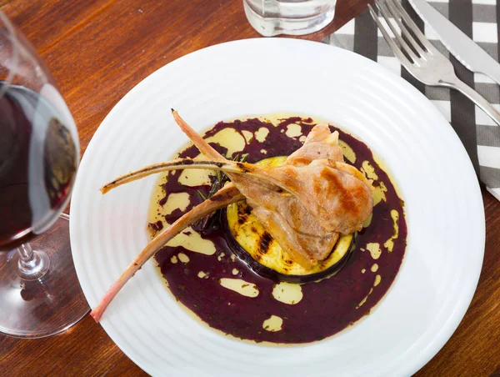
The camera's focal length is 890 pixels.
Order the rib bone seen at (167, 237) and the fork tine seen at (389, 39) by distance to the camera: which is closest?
The rib bone

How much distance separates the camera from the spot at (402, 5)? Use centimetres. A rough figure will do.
67 centimetres

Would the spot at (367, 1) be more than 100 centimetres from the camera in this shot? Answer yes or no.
No

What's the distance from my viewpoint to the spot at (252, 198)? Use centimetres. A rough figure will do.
54 centimetres

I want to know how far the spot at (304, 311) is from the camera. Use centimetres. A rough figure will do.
54 centimetres

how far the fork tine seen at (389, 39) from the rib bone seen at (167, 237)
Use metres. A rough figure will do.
0.23 metres

